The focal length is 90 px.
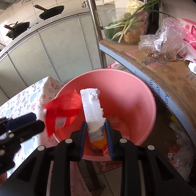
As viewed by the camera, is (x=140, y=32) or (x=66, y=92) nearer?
(x=66, y=92)

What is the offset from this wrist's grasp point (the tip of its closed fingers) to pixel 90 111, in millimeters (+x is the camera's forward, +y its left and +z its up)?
(4, 8, 19)

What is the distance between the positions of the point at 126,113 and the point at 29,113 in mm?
276

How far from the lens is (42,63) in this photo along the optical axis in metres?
0.773

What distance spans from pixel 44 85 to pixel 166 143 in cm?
56.0

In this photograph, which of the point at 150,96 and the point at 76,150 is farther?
the point at 150,96

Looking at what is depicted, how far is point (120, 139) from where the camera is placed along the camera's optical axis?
0.259ft

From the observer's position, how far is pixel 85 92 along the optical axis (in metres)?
0.153

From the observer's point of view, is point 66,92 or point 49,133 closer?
point 49,133

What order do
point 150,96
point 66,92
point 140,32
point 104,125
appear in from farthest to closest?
1. point 140,32
2. point 66,92
3. point 150,96
4. point 104,125

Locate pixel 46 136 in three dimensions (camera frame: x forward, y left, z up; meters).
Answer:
(0.164, 0.108, -0.081)

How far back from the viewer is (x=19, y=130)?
7.3 cm

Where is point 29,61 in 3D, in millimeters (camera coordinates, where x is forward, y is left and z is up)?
(690, 679, 365)

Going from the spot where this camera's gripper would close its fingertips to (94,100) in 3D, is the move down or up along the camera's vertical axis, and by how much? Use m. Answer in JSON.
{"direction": "up", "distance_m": 0.036}

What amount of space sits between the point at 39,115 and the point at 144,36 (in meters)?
0.342

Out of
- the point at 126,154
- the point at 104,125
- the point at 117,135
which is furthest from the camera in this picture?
the point at 104,125

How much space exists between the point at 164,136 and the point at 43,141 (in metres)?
0.476

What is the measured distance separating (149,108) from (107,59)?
0.958 metres

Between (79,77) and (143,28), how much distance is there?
0.993ft

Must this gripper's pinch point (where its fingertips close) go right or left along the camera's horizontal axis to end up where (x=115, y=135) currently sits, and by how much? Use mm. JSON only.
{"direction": "right", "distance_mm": 21}

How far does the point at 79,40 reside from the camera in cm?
75.9

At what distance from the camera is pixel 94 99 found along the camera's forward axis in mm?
146

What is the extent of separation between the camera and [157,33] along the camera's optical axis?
0.159 meters

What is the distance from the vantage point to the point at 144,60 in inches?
8.21

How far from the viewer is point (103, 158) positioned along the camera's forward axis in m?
0.113

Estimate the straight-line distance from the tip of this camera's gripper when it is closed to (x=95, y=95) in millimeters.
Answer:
46

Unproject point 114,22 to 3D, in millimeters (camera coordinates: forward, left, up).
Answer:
(263, -66, 288)
